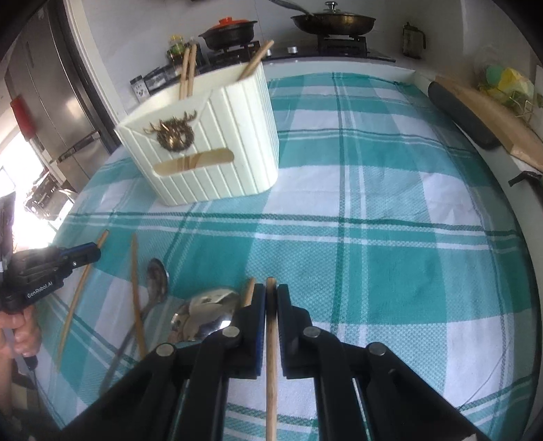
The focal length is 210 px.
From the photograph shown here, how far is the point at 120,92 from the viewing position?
22.78 inches

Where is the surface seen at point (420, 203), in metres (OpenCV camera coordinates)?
(0.156, -0.020, 0.184)

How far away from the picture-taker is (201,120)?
161 mm

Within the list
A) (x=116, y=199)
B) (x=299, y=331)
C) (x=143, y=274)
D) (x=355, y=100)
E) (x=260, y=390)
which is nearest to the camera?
(x=299, y=331)

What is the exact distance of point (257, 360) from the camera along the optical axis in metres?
0.067

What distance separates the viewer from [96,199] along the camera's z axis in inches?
12.96

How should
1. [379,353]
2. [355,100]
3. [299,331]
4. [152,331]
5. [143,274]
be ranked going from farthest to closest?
[355,100], [143,274], [152,331], [299,331], [379,353]

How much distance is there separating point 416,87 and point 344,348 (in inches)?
25.46

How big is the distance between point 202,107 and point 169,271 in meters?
0.156

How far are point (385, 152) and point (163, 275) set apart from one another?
0.291 m

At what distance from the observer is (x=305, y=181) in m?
0.231

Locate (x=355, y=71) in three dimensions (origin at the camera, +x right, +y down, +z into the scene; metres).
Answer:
(0.227, -0.410, 0.444)

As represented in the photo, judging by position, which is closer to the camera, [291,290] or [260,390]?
[260,390]

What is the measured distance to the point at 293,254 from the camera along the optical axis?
7.08 inches

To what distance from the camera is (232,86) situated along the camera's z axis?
140 mm

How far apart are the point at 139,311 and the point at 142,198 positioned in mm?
181

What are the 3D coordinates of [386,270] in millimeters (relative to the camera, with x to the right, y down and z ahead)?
(95, 40, 153)

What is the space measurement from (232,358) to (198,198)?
0.665 feet

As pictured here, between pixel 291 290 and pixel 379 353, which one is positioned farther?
pixel 291 290

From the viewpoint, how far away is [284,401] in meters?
0.107

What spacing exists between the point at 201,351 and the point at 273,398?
0.067m

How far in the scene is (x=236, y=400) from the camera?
111 mm
